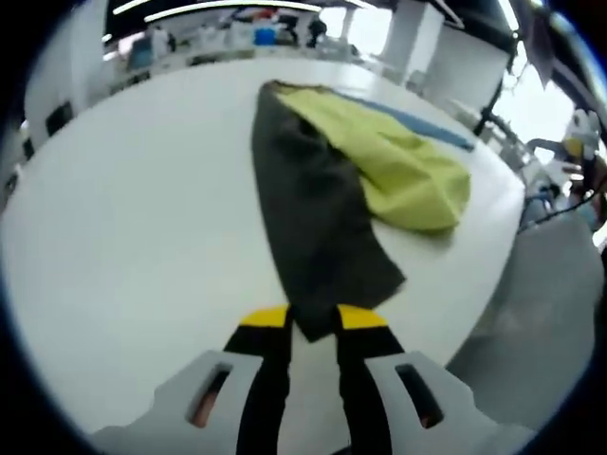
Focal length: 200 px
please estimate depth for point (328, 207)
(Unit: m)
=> 0.173 m.
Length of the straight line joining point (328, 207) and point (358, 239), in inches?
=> 1.5 in.
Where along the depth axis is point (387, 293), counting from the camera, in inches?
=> 5.5 in.
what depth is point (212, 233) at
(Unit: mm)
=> 149 mm.
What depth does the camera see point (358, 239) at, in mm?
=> 166 mm.
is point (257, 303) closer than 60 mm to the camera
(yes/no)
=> No.
